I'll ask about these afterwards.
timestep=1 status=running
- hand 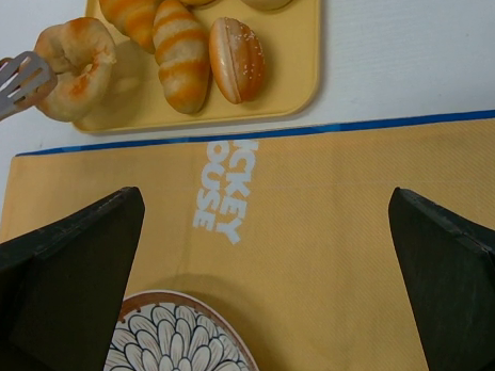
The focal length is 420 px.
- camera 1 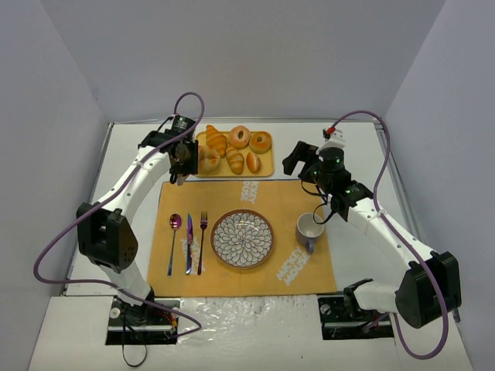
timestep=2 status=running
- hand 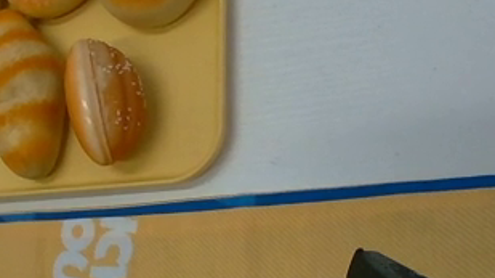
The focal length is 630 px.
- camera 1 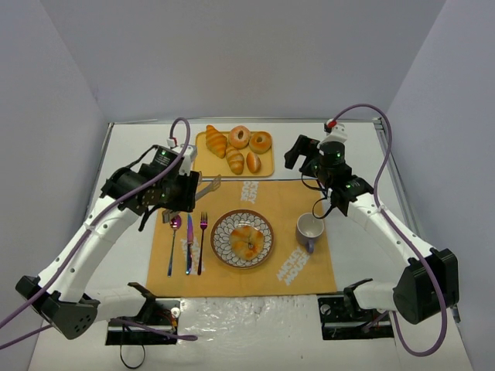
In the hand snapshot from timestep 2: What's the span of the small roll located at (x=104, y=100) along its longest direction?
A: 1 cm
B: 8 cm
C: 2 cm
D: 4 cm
B
